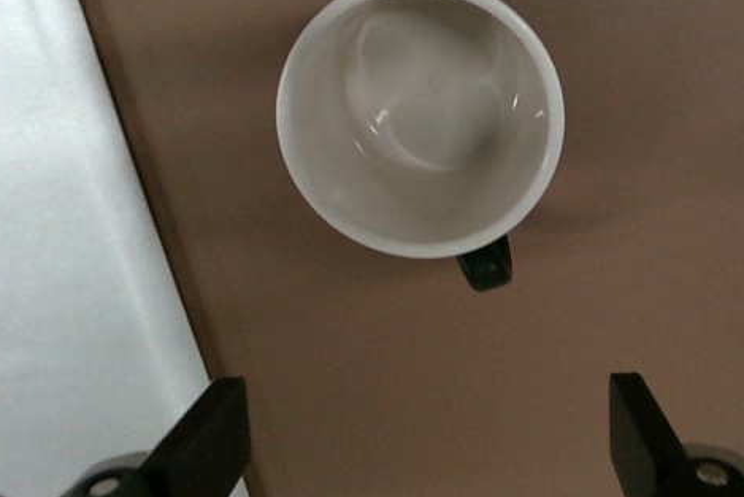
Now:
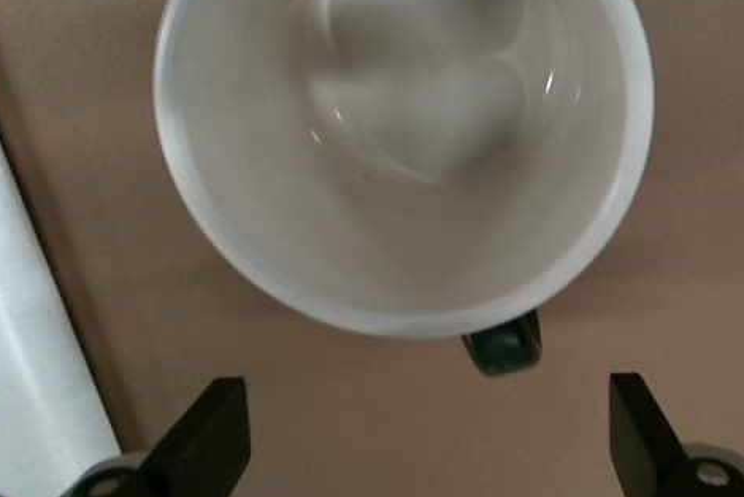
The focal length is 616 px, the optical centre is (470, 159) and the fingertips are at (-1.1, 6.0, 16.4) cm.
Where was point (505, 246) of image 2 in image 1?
[486, 205]
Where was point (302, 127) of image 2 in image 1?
[350, 138]
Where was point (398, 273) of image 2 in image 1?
[418, 225]
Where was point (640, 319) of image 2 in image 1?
[587, 262]
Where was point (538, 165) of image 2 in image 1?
[509, 154]
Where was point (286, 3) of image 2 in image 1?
[338, 52]
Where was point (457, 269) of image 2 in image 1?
[456, 220]
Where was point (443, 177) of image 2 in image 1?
[445, 165]
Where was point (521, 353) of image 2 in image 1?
[498, 275]
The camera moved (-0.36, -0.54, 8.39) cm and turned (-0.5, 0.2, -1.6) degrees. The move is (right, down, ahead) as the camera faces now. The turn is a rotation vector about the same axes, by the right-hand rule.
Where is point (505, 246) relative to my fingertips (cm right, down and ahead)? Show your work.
Match in image 1: (486, 205)
Lens distortion: small
Without the rotation = (486, 205) rotated by (0.5, -0.2, 1.6) degrees = (483, 200)
Parallax in y = 200 - 246 = -46 px
Pixels from centre = 200 - 159 = 41 px
Depth = (focal length * move down - pixels from centre * move ahead) / parallax = (616 * (-0.54) - 41 * 8.39) / (-46) = (-332.64 - 343.99) / (-46) = -676.63 / (-46) = 14.7 cm
Right of the camera = (x - centre x) * depth / focal length = (505 - 470) * 14.7 / 616 = 0.8 cm
Down from the camera = (y - centre y) * depth / focal length = (246 - 159) * 14.7 / 616 = 2.1 cm
Offset = (right, down, depth) - fingertips = (0.8, 2.1, 14.7) - (-1.1, 6.0, 16.4) = (1.9, -3.9, -1.7) cm
Would closing now pinch that exact spot? no
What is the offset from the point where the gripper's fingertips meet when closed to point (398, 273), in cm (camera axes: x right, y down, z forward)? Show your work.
Match in image 1: (418, 225)
Lens distortion: small
Without the rotation = (418, 225) rotated by (0.5, -0.2, 1.6) degrees = (414, 218)
Parallax in y = 218 - 273 = -55 px
Pixels from centre = 218 - 159 = 59 px
Depth = (focal length * move down - pixels from centre * move ahead) / parallax = (616 * (-0.54) - 59 * 8.39) / (-55) = (-332.64 - 495.01) / (-55) = -827.65 / (-55) = 15.0 cm
Right of the camera = (x - centre x) * depth / focal length = (398 - 470) * 15.0 / 616 = -1.8 cm
Down from the camera = (y - centre y) * depth / focal length = (273 - 159) * 15.0 / 616 = 2.8 cm
Offset = (right, down, depth) - fingertips = (-1.8, 2.8, 15.0) - (-1.1, 6.0, 16.4) = (-0.7, -3.2, -1.4) cm
Would closing now pinch that exact spot? no
